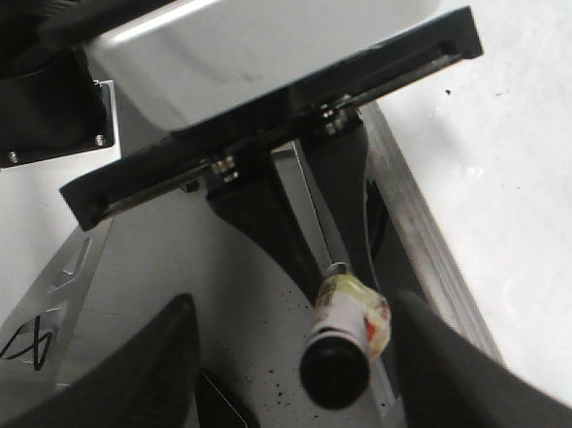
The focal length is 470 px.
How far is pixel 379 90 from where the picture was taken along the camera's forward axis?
0.17m

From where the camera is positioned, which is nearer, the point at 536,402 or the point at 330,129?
the point at 536,402

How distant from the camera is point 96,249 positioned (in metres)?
0.42

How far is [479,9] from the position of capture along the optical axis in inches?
10.32

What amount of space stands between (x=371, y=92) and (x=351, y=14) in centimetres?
7.0

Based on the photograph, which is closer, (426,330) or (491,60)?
(426,330)

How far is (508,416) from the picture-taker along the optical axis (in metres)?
0.07

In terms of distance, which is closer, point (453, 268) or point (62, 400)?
point (62, 400)

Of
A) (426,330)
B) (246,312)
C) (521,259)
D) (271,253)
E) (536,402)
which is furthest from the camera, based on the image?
(246,312)

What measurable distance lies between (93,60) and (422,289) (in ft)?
0.62

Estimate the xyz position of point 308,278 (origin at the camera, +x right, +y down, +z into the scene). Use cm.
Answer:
(0.9, 2.6, 19.2)

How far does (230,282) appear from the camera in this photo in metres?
0.99

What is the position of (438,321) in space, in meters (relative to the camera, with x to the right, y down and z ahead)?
(0.031, 0.022, 0.096)

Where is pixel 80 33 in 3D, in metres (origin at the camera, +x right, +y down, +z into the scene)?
(-0.042, -0.037, 0.099)

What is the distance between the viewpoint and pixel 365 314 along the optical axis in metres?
0.13

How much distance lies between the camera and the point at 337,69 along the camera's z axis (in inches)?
6.50

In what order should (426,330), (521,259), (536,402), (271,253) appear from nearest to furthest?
1. (536,402)
2. (426,330)
3. (271,253)
4. (521,259)

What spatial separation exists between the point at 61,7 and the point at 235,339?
30.41 inches

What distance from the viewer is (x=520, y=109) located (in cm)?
23.3

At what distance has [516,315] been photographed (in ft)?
0.69

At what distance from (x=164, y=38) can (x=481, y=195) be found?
0.18 metres

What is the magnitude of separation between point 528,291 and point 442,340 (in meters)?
0.15

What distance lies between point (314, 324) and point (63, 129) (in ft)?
1.04
